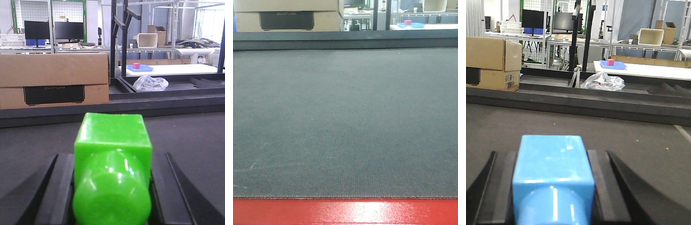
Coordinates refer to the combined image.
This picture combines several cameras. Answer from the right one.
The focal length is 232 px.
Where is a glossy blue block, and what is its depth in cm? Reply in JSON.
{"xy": [552, 161], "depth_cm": 9.2}
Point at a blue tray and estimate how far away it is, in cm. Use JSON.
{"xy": [616, 65], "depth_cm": 215.2}
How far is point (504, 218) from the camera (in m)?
0.07
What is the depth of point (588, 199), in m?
0.08
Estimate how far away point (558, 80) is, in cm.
176.4
